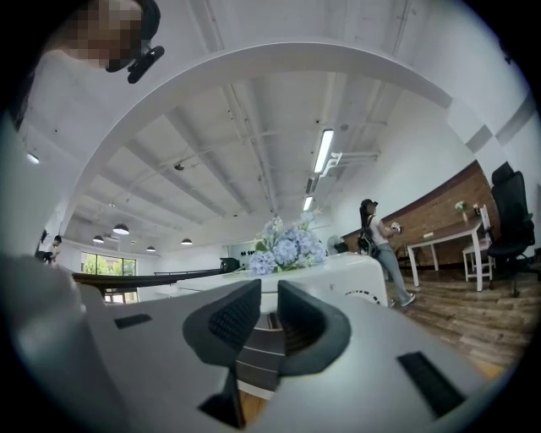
Quick one: depth of the surface at (x=165, y=179) (feet)?
10.4 feet

Quick one: depth of the surface at (x=295, y=137) (feet)?
8.7 feet

Quick one: depth of the surface at (x=276, y=142) (feet)?
9.0 feet

Quick one: depth of the surface at (x=183, y=125) (feet)?
6.4 feet

Quick one: depth of the surface at (x=207, y=134) (feet)?
7.5 feet

Quick one: depth of the surface at (x=172, y=177) (feet)?
10.7 feet

Tell me how far into the scene the surface at (x=283, y=207) sits, measured from the camera. [feet]
21.0 feet

